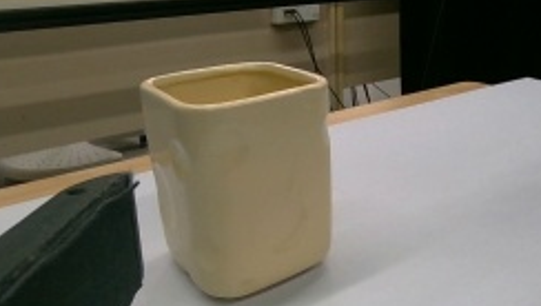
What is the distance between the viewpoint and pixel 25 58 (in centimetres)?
132.5

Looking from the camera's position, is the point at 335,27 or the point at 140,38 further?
the point at 335,27

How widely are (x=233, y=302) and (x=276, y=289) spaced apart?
24 mm

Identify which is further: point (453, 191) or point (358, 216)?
point (453, 191)

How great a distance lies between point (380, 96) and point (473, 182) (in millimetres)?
1692

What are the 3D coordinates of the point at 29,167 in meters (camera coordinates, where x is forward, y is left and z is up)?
(1.824, 0.862, -0.053)

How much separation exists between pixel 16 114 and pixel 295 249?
1.30m

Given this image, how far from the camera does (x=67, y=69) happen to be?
1.38 meters

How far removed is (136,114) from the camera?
5.009 ft

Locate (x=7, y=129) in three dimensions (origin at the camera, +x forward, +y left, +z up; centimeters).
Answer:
(136.5, 70.2, 6.2)

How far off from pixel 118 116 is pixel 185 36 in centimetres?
31.4

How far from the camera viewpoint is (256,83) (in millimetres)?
297

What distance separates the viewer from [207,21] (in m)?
1.52

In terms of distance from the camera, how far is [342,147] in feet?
1.52

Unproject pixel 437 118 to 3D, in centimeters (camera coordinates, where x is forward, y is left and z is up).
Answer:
(52.5, -18.8, 3.9)

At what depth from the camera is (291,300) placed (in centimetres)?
25.6

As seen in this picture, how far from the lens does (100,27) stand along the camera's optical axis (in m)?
1.38

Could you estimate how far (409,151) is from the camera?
0.44m

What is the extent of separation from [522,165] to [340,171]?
0.514ft

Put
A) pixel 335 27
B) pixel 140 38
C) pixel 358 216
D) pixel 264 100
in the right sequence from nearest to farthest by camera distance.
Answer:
pixel 264 100, pixel 358 216, pixel 140 38, pixel 335 27

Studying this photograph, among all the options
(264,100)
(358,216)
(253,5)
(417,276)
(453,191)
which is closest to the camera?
(264,100)

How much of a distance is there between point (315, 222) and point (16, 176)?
180.6 centimetres

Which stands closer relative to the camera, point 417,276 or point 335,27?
point 417,276
